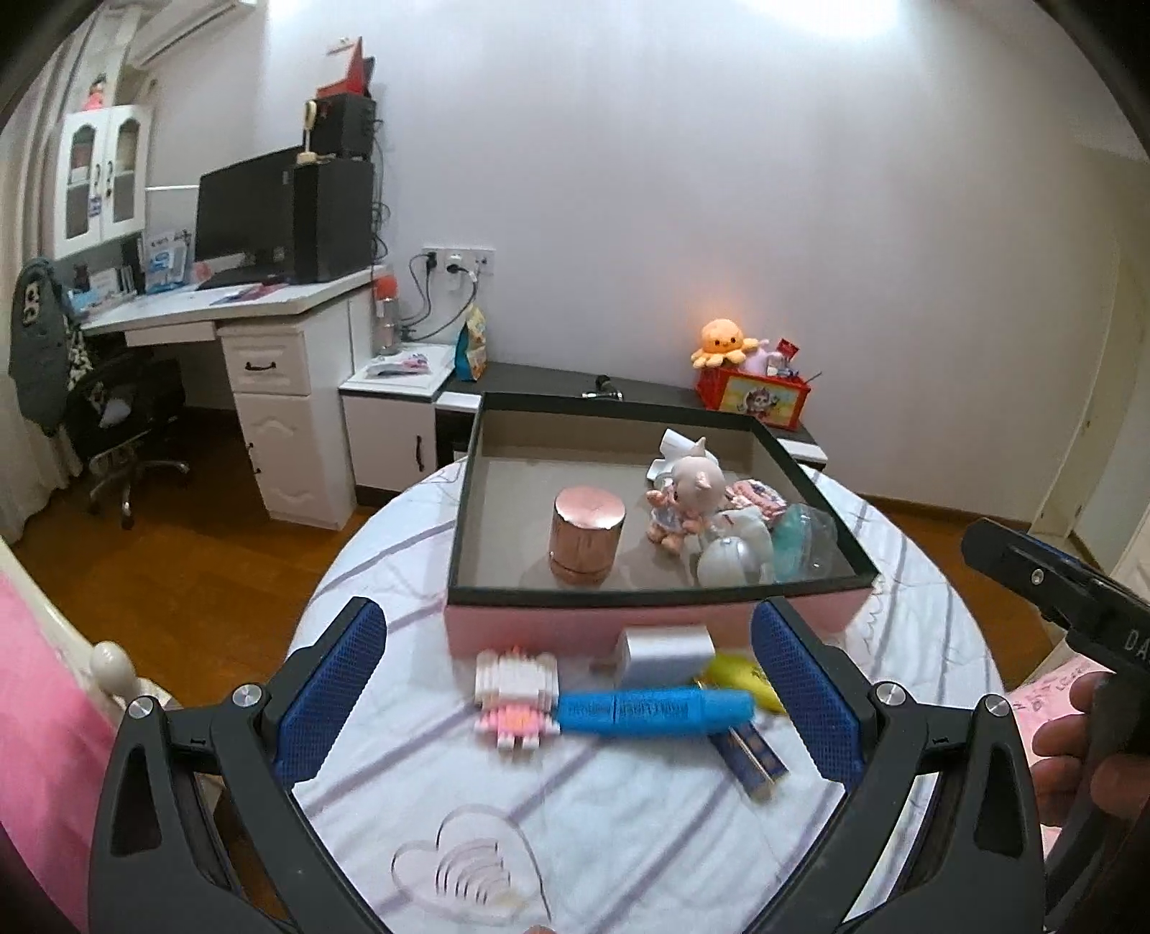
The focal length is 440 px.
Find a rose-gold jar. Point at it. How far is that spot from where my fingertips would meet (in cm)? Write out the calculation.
Where the fingertips would meet: pixel (563, 588), depth ~ 13.1 cm
Rose-gold jar: pixel (589, 514), depth ~ 27.1 cm
Forward = object depth - fingertip depth = 27.1 - 13.1 = 14.0 cm
Right of the fingertips ~ 1.5 cm
Down from the fingertips ~ -1.0 cm
Total distance = sqrt(forward**2 + right**2 + down**2) = sqrt(14.0**2 + 1.5**2 + (-1.0)**2) = 14.1 cm
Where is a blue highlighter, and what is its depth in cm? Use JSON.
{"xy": [668, 711], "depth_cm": 19.3}
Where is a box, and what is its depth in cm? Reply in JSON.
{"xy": [532, 445], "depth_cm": 41.6}
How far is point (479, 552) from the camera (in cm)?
30.0
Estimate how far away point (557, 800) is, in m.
0.167
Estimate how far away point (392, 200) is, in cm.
117.5
